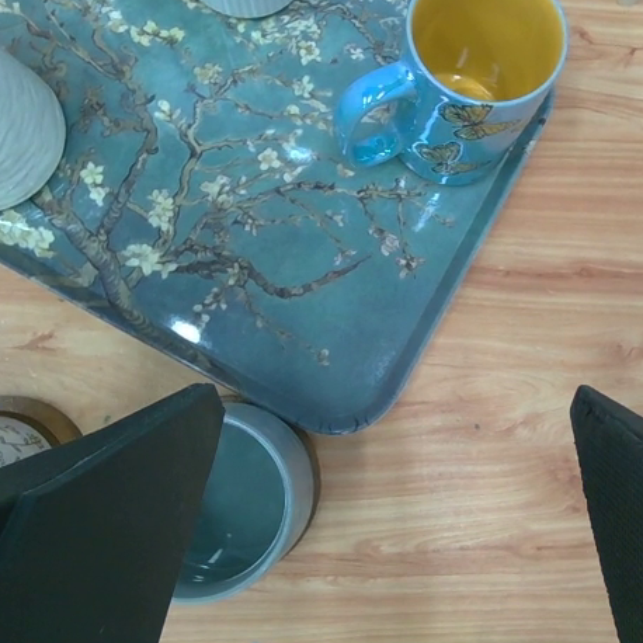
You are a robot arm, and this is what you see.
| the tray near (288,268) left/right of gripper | left |
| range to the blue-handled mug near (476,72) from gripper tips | 30 centimetres |
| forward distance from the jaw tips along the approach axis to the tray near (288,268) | 20 centimetres |
